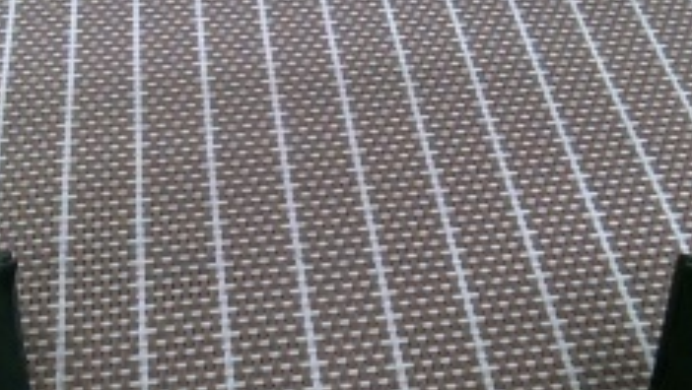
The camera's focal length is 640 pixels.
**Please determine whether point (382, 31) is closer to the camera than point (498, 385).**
nope

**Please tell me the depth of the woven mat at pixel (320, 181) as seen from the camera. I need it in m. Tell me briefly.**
The distance from the camera to the woven mat at pixel (320, 181) is 0.114m.

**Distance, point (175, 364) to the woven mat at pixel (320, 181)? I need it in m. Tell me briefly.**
Measured in 3D, the distance from point (175, 364) to the woven mat at pixel (320, 181) is 0.040m.

